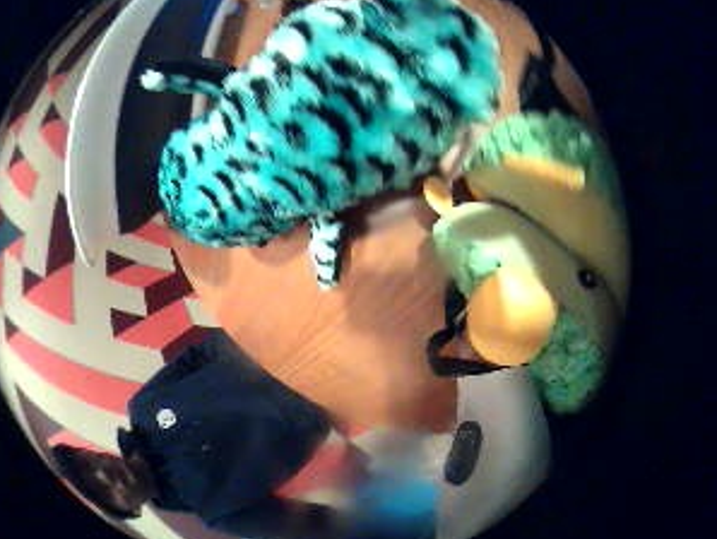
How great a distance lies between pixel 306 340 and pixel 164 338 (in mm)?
1309

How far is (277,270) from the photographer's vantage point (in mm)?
141

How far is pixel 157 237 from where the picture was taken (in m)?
1.03

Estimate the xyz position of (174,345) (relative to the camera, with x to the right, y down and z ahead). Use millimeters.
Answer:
(-1081, 512, 737)

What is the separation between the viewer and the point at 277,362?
0.18 meters

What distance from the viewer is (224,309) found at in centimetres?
19.3

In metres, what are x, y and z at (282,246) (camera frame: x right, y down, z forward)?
(-0.057, -0.017, 0.132)

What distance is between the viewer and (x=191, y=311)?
965mm

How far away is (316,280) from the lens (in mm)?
132

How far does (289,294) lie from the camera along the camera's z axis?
5.70 inches

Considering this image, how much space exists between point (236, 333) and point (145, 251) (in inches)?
68.33

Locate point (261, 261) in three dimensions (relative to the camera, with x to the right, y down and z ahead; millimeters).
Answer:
(-82, -7, 145)

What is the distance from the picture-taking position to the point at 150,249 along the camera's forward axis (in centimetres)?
93.1

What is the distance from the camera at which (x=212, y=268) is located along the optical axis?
177 millimetres

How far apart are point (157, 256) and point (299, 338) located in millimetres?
1792
